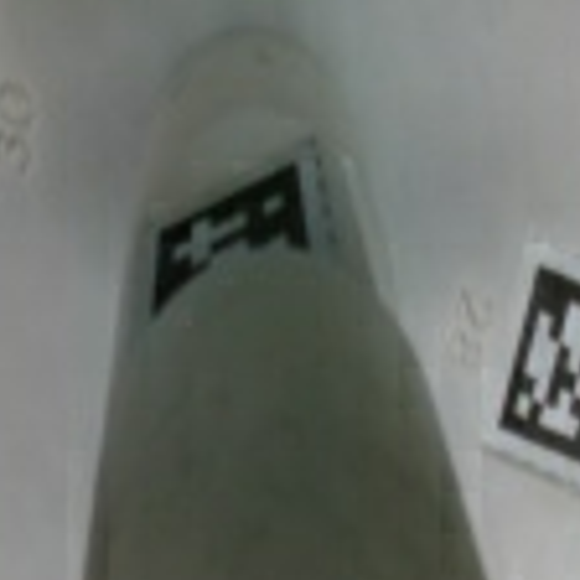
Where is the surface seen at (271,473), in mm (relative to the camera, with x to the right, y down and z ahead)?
(-2, 9, 69)

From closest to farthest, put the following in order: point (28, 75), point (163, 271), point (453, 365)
point (163, 271), point (28, 75), point (453, 365)

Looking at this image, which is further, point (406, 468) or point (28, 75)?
point (28, 75)

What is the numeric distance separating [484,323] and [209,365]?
0.09 meters

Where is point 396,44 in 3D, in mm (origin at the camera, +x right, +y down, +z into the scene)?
(18, -24, 142)

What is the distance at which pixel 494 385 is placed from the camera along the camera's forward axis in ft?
0.52

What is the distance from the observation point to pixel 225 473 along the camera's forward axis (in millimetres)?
70

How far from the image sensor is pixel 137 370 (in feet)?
0.29

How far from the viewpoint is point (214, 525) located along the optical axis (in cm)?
6.7

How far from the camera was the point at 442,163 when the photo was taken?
0.485ft

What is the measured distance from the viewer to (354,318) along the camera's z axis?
0.08 metres

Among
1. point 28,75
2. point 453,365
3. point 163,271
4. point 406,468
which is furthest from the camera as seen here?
point 453,365

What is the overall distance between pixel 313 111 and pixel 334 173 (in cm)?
2.0

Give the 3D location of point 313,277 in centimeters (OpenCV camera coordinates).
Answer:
(0.2, -0.1, 8.7)

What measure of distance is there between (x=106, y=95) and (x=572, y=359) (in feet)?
0.30

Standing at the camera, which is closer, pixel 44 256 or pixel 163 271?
pixel 163 271

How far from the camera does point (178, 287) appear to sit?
10.1 centimetres

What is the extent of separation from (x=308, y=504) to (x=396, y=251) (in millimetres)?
88

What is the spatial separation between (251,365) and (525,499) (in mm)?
103

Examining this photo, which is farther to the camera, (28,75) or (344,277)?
(28,75)

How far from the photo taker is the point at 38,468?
15.4 centimetres

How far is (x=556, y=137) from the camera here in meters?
0.15
